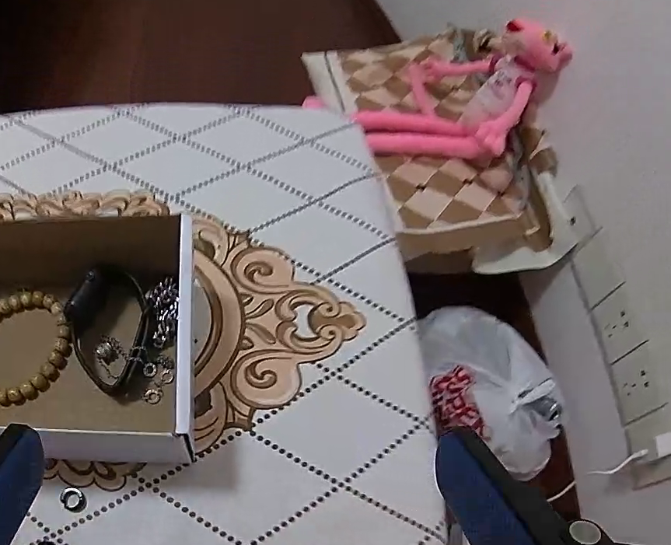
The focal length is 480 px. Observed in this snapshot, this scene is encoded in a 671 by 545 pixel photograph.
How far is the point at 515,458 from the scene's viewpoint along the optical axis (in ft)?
2.010

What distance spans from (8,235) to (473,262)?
0.612 metres

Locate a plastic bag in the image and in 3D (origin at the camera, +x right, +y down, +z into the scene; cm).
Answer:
(491, 377), at (22.0, 14.0, 62.8)

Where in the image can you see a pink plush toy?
(466, 98)

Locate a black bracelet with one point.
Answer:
(106, 329)

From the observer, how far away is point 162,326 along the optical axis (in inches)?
10.56

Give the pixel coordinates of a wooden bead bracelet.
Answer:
[16, 337]

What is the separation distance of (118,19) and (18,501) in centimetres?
158.7

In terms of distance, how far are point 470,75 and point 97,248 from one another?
0.732 meters

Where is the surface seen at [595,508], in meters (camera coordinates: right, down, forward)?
(0.420, 0.344, 0.593)

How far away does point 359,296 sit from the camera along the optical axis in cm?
32.1

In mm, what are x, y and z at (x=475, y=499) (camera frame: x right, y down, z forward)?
(32, 47, 91)

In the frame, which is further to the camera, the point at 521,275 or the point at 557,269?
the point at 521,275

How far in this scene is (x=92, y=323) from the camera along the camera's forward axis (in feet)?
0.873

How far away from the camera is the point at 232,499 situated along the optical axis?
0.234 metres

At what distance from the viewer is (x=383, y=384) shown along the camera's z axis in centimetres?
29.0

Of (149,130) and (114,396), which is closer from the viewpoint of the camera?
(114,396)

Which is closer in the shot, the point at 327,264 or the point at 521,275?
the point at 327,264

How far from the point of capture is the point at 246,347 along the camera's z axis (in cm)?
28.5

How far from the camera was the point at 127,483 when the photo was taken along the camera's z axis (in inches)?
8.84

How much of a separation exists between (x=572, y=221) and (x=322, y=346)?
568 mm
